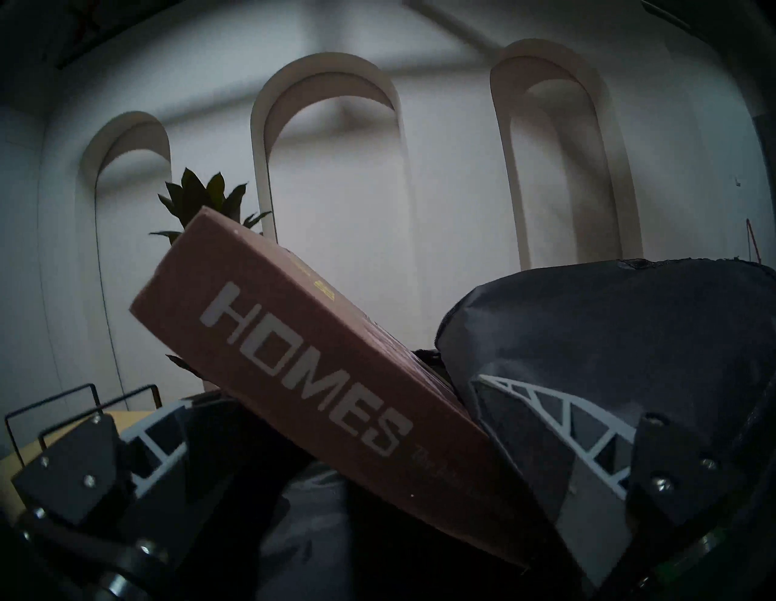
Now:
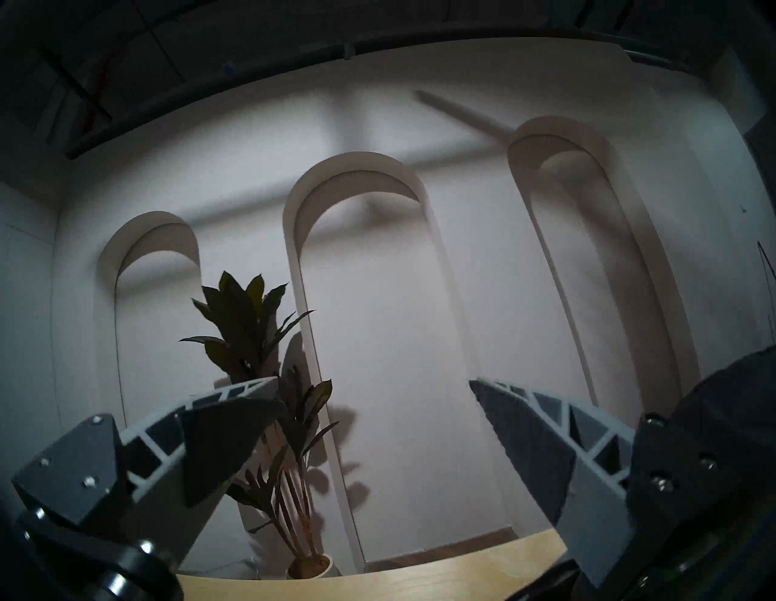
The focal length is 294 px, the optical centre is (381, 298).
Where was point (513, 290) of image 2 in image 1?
[470, 212]
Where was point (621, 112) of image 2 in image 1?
[622, 53]
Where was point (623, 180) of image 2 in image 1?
[609, 120]
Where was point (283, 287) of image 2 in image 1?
[243, 187]
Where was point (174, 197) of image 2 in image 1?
[149, 97]
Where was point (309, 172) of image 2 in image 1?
[282, 71]
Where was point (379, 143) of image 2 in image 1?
[356, 44]
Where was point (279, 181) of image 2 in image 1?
[251, 79]
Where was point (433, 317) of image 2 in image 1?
[393, 231]
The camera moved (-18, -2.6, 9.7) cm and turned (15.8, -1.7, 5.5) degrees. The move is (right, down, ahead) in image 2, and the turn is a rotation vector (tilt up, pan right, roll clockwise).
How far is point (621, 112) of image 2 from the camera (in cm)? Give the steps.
Same point in image 1: (622, 53)
Lens distortion: too large to triangulate
Estimated depth ≈ 163.8 cm
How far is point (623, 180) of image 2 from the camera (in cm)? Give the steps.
Same point in image 1: (609, 120)
Lens distortion: too large to triangulate
Estimated depth ≈ 159.8 cm
